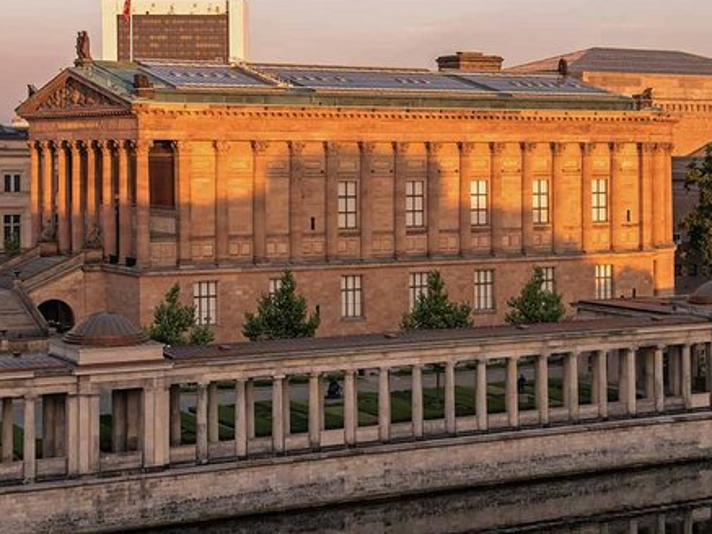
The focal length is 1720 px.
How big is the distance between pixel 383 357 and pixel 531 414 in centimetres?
858

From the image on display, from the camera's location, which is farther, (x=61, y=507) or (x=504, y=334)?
(x=504, y=334)

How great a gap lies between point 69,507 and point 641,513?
78.3 ft

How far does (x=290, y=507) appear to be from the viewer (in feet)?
230

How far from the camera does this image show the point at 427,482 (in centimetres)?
7373

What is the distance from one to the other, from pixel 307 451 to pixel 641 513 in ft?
46.9

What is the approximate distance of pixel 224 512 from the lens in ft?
225

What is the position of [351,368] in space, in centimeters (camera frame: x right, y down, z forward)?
(-20, 431, 7256)

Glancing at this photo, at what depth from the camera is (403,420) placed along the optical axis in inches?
3013

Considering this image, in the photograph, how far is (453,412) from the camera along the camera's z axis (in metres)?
75.0

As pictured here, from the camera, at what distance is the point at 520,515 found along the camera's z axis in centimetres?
7098

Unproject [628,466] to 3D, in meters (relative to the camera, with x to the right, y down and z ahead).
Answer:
(12.58, 9.23, 79.06)

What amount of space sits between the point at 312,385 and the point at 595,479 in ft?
48.9

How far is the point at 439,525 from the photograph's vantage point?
69263 mm

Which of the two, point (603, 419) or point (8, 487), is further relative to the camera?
point (603, 419)

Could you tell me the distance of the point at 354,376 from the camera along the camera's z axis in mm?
72736

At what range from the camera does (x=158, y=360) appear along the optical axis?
2669 inches

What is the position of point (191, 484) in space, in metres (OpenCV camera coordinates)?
(-6.51, 8.61, 67.85)

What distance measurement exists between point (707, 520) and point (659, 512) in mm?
2173

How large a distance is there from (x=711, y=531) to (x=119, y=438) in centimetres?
2422
